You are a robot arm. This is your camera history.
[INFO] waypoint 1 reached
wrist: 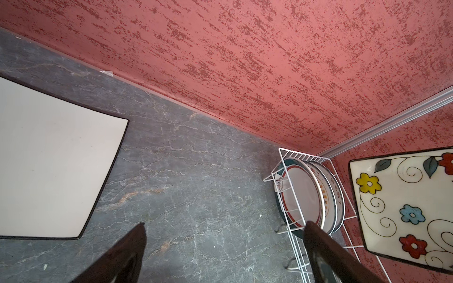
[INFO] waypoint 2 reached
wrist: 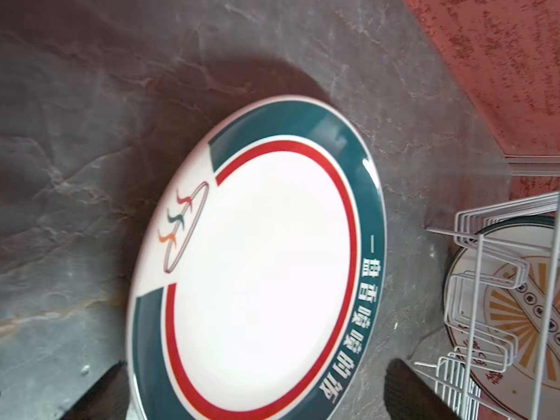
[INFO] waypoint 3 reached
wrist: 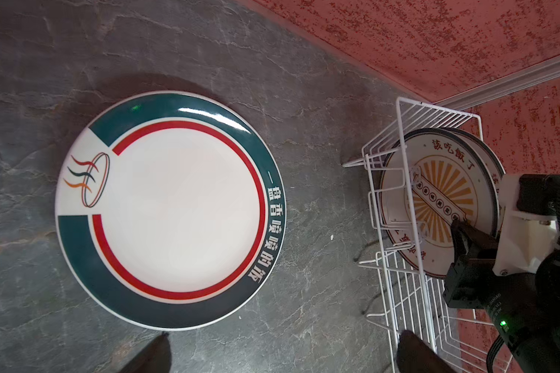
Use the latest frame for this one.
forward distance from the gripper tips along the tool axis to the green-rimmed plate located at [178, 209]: 152mm
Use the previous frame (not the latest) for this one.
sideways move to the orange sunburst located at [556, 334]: Right by 308mm
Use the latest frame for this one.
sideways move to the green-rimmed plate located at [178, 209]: Left by 99mm
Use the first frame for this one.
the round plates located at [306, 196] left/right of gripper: Right
